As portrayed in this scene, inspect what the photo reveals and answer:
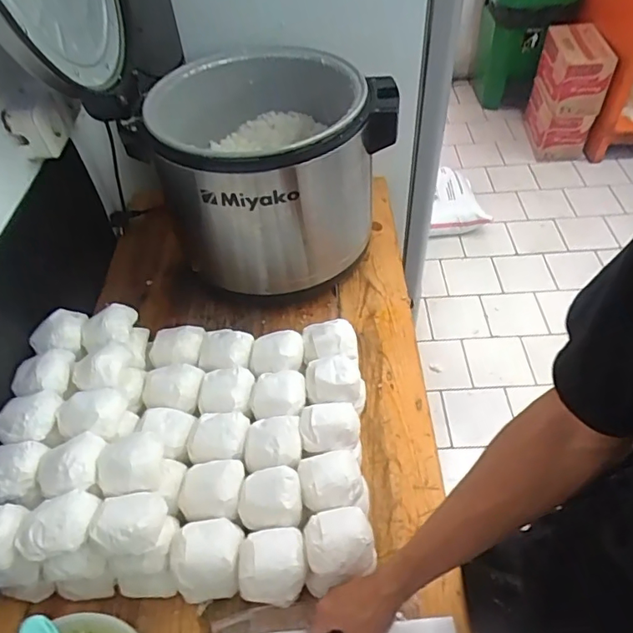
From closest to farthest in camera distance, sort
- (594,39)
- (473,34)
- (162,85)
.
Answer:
1. (162,85)
2. (594,39)
3. (473,34)

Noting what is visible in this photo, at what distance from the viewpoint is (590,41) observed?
207.8 centimetres

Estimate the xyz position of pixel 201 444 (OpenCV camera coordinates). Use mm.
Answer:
(-153, 170, 694)

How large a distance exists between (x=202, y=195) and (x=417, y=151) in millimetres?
610

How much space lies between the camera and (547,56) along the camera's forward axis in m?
2.17

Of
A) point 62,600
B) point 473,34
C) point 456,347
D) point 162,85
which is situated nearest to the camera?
point 62,600

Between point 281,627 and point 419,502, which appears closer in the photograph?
point 281,627

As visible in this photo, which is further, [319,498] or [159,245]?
[159,245]

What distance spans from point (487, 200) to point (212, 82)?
1530 mm

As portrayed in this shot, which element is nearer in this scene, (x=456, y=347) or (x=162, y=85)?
(x=162, y=85)

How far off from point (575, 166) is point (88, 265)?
191.9cm

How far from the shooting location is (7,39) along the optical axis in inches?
24.17

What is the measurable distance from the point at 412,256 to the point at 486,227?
0.85 m

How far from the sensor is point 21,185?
0.79 metres

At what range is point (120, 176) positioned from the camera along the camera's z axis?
3.522ft

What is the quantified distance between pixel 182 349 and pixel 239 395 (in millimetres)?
127

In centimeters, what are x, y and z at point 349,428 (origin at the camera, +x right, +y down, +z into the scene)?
(4.4, 15.0, 69.9)

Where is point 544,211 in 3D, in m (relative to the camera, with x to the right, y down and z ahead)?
(0.926, -0.425, 2.118)

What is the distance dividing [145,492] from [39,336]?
12.13 inches

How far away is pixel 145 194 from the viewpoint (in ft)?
3.75

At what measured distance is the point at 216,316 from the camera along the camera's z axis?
0.93 meters

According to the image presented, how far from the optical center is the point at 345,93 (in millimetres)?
962

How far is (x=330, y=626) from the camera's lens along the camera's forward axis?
0.57 m
